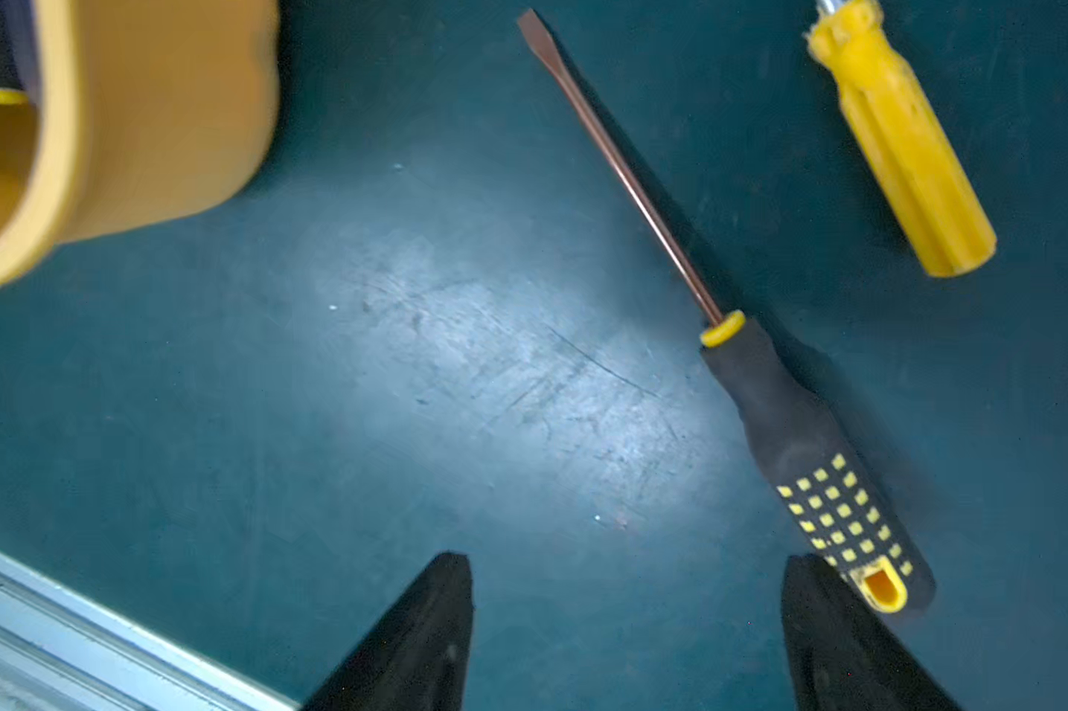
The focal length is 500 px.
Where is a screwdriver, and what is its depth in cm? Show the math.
Position in the image: (807, 457)
Edges: (521, 30), (909, 613)
Size in the image = sqrt((909 - 521)^2 + (613 - 30)^2) = 700 px
True size: about 18.9 cm
Depth = focal length * true size / size in the image = 500 * 18.9 / 700 = 13.5 cm
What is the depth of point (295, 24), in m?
0.151
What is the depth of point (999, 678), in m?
0.173
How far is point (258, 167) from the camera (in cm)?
16.2
